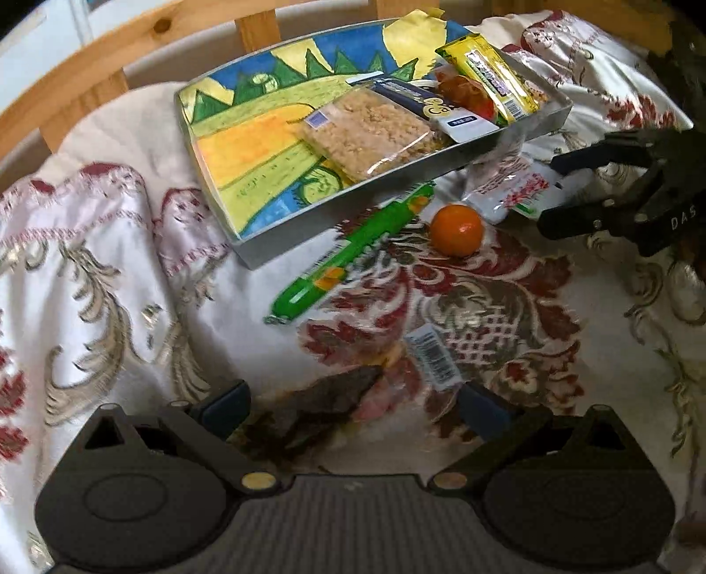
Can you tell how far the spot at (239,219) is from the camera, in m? That's 0.229 m.
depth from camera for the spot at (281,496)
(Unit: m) 0.053 m or so.
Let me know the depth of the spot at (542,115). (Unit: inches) 8.7 in from the camera.
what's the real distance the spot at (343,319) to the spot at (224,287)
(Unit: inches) About 3.2 in, straight-line.
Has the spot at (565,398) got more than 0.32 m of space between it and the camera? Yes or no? no
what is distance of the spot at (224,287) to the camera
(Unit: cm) 19.6 cm, roughly.
